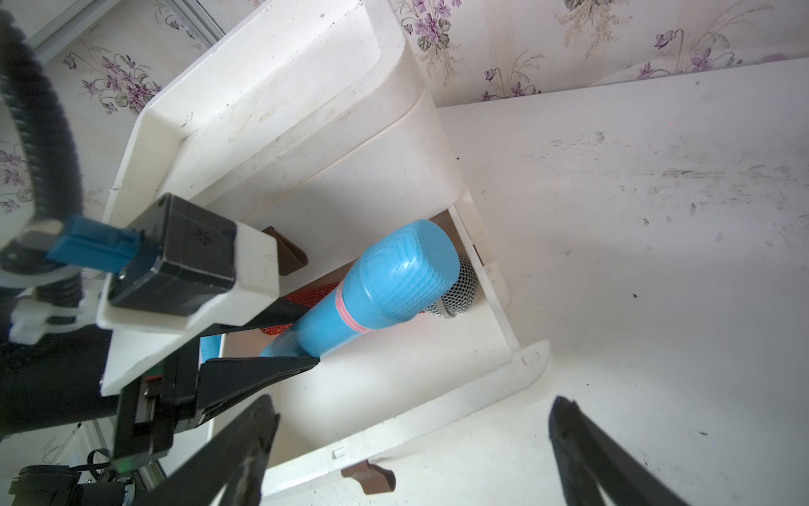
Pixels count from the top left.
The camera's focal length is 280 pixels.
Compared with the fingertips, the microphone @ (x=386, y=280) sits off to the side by 1.1 cm left.
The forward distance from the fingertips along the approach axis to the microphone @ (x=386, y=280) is 5.6 cm.
